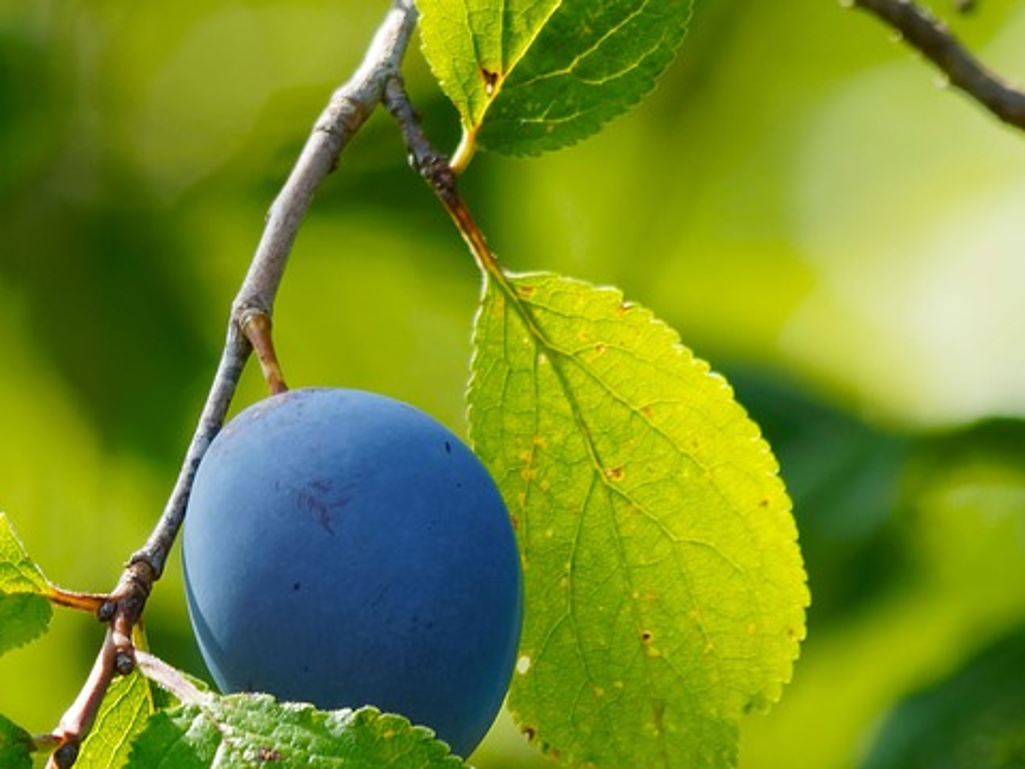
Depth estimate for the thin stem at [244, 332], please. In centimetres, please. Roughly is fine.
24 centimetres

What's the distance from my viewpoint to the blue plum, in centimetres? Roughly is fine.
24 centimetres

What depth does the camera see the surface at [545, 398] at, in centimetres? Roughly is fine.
26 centimetres

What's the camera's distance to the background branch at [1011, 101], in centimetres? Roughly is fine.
28 centimetres

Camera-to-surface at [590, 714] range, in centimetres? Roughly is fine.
26 centimetres

